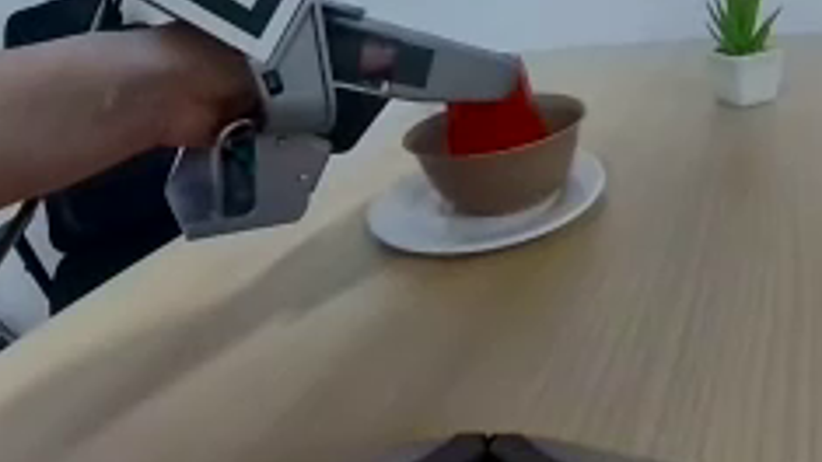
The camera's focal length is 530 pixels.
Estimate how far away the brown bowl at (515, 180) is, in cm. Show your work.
Physical size ≈ 8.7 cm
Edges: (427, 173), (574, 142)
Size in the image = √((574 − 427)² + (173 − 142)²) = 150 px
Distance from the camera = focal length × physical size / size in the image = 530 × 8.7 / 150 = 30.7 cm
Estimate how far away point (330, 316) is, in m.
0.260
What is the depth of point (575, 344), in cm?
21.0
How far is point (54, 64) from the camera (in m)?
0.175
